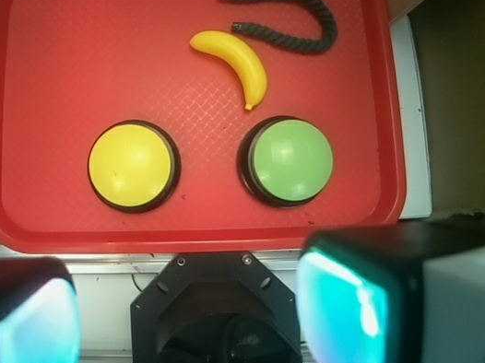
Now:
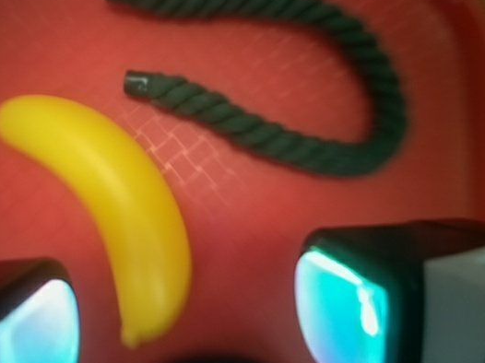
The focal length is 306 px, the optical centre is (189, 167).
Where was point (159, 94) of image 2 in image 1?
[246, 29]
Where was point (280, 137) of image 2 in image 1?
[289, 39]
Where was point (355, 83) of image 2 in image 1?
[316, 20]
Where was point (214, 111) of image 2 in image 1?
[265, 32]
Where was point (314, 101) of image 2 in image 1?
[301, 28]
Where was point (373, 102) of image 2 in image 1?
[323, 25]
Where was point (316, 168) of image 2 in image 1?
[303, 48]
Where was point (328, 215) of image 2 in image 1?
[311, 67]
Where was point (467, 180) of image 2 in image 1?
[368, 52]
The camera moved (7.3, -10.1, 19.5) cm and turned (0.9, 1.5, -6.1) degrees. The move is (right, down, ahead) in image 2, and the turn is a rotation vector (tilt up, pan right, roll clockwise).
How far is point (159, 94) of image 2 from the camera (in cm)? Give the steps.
In image 1: (246, 29)
Lens distortion: small
With the camera's turn undone = (246, 29) rotated by (-0.9, -1.5, 6.1) degrees = (251, 42)
Parallax in x = 251 - 159 = 92 px
Pixels from centre = 251 - 189 = 62 px
Depth = (focal length * move right - pixels from centre * move ahead) / parallax = (306 * 7.3 - 62 * 19.5) / 92 = (2233.8 - 1209) / 92 = 1024.8 / 92 = 11.1 cm
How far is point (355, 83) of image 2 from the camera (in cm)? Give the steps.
In image 1: (316, 20)
Lens distortion: too large to triangulate
Estimated depth ~ 12.0 cm
